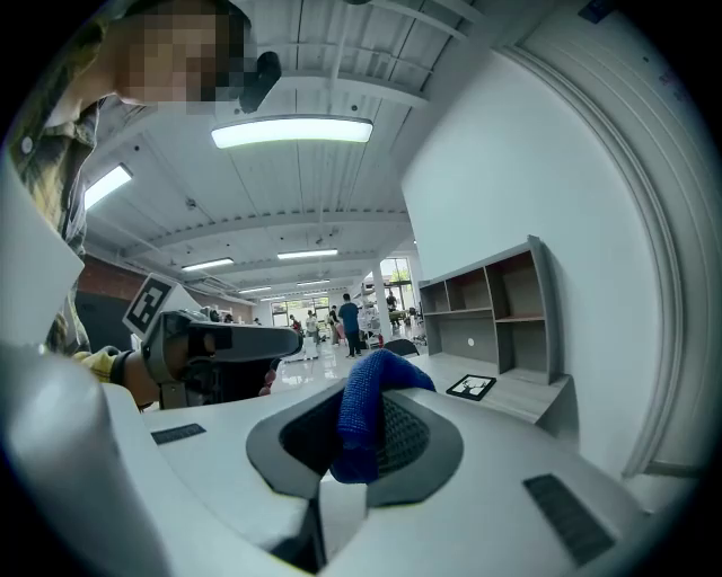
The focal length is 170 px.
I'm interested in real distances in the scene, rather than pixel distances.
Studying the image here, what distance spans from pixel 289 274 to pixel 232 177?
10.630ft

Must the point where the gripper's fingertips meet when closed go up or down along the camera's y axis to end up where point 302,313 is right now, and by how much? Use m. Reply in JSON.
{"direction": "down", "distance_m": 0.585}

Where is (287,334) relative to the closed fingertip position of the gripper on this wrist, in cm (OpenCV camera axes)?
(-6.1, -1.3, 4.0)

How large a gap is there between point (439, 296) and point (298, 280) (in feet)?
13.497

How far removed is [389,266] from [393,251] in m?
0.547

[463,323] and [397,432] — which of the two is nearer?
[397,432]

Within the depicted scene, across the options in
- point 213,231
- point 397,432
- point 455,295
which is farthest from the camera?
point 213,231

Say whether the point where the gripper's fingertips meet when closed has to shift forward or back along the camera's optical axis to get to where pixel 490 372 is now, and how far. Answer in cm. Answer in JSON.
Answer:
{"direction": "forward", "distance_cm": 60.7}

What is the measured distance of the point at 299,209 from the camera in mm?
2490

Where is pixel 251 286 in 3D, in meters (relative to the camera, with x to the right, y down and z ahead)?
(-3.217, -0.128, 4.502)

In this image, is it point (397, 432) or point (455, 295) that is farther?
point (455, 295)

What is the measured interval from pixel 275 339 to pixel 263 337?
0.037ft

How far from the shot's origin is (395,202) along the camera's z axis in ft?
8.874

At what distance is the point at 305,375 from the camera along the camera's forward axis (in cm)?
301.8

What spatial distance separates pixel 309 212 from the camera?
2638mm

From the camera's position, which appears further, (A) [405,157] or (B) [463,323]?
(A) [405,157]

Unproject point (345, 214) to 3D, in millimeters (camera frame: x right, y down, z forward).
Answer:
(-258, -1329, 2801)

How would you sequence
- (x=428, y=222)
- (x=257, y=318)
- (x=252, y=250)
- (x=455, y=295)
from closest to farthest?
(x=455, y=295) < (x=428, y=222) < (x=252, y=250) < (x=257, y=318)

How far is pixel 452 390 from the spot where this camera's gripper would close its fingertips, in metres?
0.781

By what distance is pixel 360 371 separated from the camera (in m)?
0.090

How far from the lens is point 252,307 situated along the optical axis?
4844 millimetres

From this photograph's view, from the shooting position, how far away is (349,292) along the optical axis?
4.897 metres

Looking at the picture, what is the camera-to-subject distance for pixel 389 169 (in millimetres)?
1956

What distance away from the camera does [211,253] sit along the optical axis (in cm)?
295.2

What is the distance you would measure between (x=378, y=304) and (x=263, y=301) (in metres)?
3.390

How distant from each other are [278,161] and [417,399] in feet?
7.616

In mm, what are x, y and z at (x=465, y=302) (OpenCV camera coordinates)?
(702, 77, 1037)
